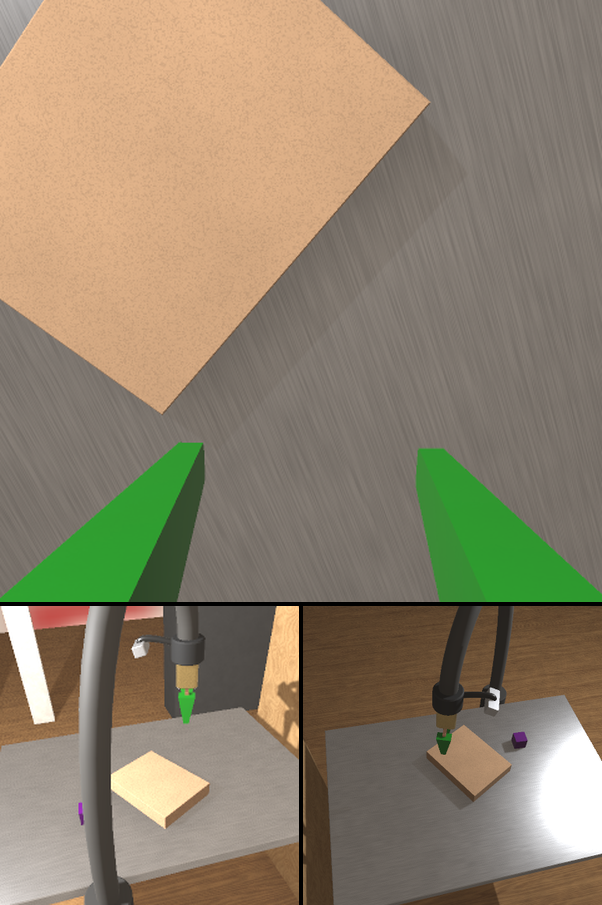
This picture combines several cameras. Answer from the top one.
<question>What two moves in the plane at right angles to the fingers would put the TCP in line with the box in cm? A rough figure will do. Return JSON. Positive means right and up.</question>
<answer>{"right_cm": -7, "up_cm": 7}</answer>
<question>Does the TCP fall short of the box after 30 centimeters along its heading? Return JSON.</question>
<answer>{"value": false}</answer>
